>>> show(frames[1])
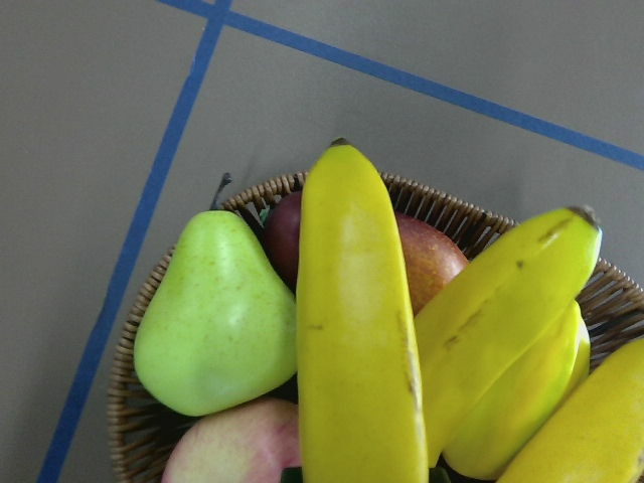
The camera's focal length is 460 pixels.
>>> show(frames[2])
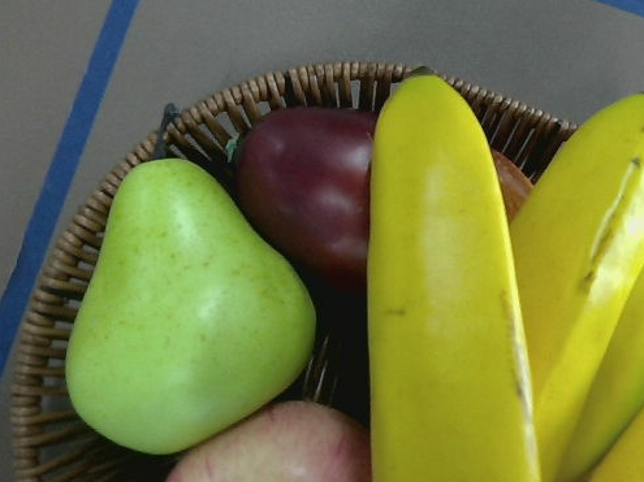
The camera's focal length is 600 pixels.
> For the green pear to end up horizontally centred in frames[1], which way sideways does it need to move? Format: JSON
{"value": "right"}
